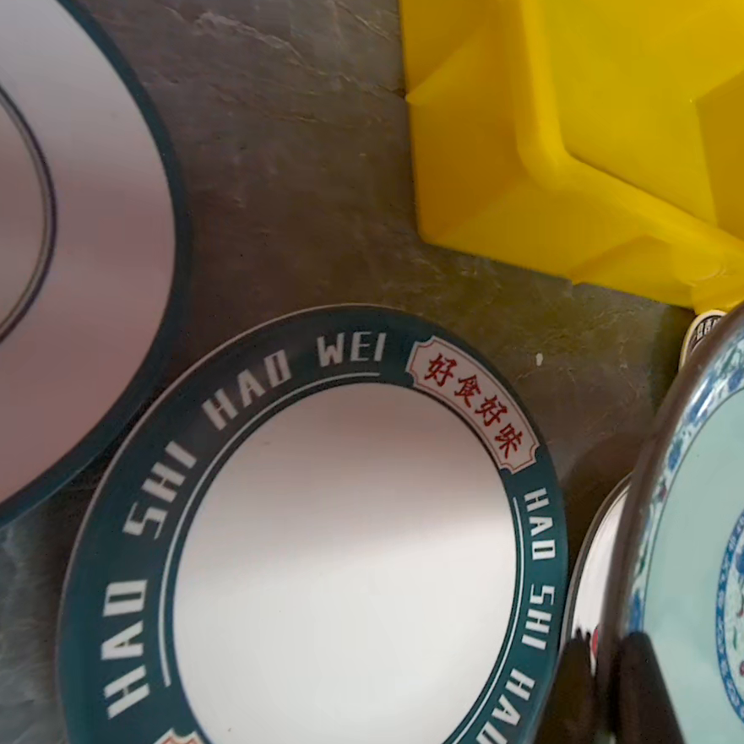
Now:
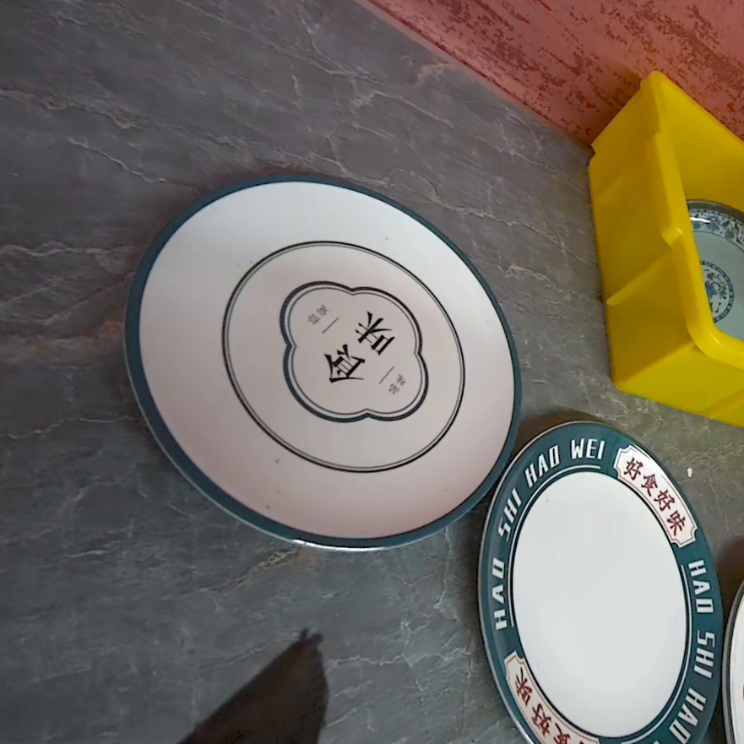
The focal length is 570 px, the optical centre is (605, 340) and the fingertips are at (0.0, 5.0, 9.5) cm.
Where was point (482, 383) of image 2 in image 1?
[99, 241]
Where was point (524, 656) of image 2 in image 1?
[196, 729]
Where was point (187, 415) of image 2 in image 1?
out of view
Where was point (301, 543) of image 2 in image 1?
out of view
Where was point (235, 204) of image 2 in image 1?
out of view
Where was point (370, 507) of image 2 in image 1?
out of view
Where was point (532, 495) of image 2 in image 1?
[226, 442]
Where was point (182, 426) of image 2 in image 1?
out of view
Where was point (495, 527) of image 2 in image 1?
[113, 522]
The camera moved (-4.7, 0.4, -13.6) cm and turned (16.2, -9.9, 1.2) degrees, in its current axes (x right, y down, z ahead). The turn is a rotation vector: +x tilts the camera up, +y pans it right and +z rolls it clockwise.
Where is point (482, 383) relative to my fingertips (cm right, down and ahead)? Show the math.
In image 1: (99, 241)
Lens distortion: small
Without the rotation = (99, 241) rotated by (-16.2, 9.9, -1.2) degrees = (255, 414)
Shift in x = 255 - 482 = -227 px
Pixels from centre = 255 - 605 = -350 px
Depth = (focal length * move right - pixels from centre * move ahead) / shift = (570 * (-4.7) - (-350) * (-13.6)) / (-227) = (-2679 - 4760) / (-227) = -7439 / (-227) = 32.8 cm
Right of the camera ≈ -7.1 cm
Down from the camera ≈ 2.3 cm
Offset = (right, down, depth) - fingertips = (-7.1, 2.3, 32.8) - (0.0, 5.0, 9.5) = (-7.1, -2.7, 23.3) cm
Between the fingers? no
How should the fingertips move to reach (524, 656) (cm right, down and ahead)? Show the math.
In image 1: (196, 729)
Lens distortion: small
Without the rotation = (196, 729) rotated by (-16.2, 9.9, -1.2) degrees = (255, 968)
Shift in y = 968 - 656 = 312 px
Pixels from centre = 968 - 340 = 628 px
Depth = (focal length * move down - pixels from centre * move ahead) / shift = (570 * 0.4 - 628 * (-13.6)) / 312 = (228 - (-8540.8)) / 312 = 8768.8 / 312 = 28.1 cm
Right of the camera ≈ -4.0 cm
Down from the camera ≈ 14.6 cm
Offset = (right, down, depth) - fingertips = (-4.0, 14.6, 28.1) - (0.0, 5.0, 9.5) = (-4.0, 9.6, 18.6) cm
Between the fingers? no
